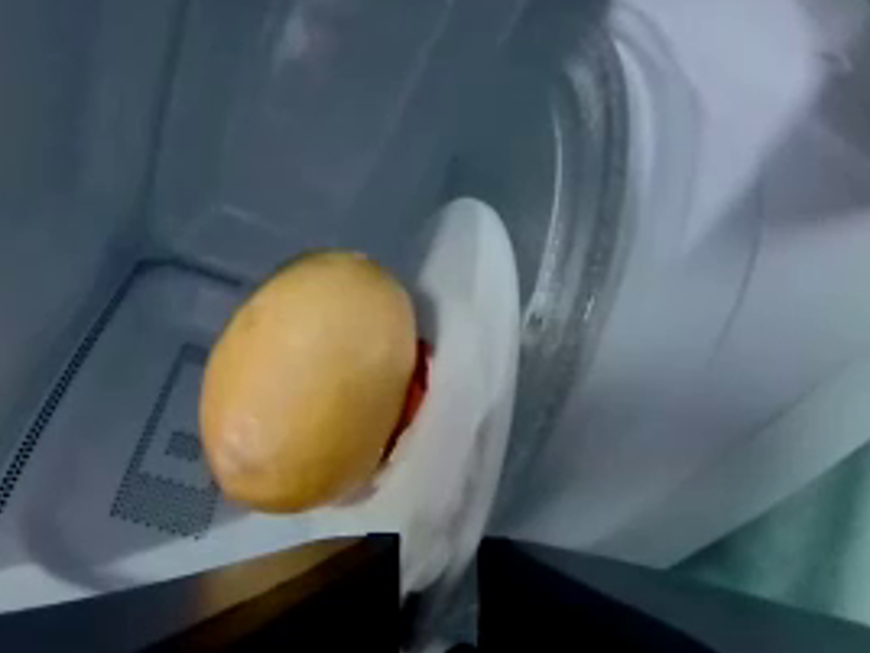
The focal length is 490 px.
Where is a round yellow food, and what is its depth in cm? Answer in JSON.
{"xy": [310, 371], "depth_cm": 12.2}
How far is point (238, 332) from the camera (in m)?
0.130
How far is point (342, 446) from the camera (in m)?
0.126
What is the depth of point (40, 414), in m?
0.212
